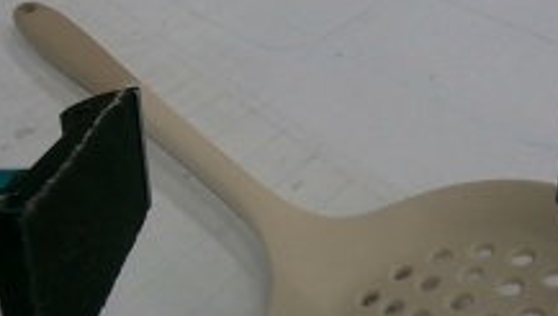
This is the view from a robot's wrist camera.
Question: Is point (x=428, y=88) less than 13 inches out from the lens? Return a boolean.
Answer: True

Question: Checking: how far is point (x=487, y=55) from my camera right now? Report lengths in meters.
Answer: Around 0.263 meters.

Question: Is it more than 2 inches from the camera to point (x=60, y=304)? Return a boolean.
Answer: True

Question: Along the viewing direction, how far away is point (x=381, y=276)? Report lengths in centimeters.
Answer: Roughly 17.6 centimeters.

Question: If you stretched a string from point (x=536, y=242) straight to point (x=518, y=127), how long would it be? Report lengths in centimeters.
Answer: It's about 8.7 centimeters.

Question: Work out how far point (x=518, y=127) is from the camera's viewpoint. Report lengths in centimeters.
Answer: Approximately 22.8 centimeters.

